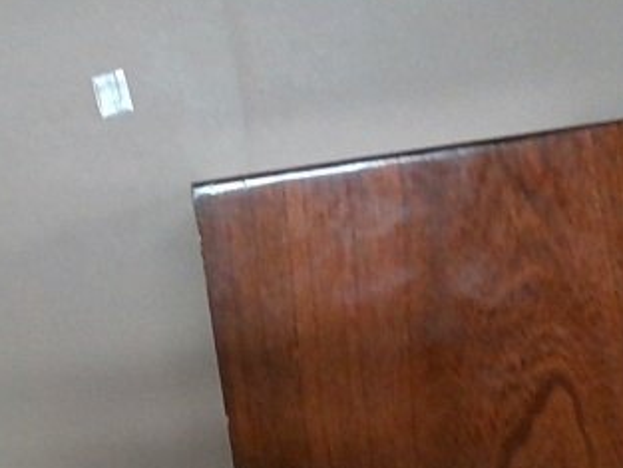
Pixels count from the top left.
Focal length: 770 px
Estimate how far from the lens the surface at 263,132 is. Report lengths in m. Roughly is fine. 0.56 m
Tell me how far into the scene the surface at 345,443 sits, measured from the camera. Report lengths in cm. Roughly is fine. 37 cm
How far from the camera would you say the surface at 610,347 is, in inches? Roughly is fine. 15 in
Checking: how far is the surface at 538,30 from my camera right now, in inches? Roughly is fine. 23 in
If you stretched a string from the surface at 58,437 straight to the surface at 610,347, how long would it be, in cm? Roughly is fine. 39 cm
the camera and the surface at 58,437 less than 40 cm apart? no
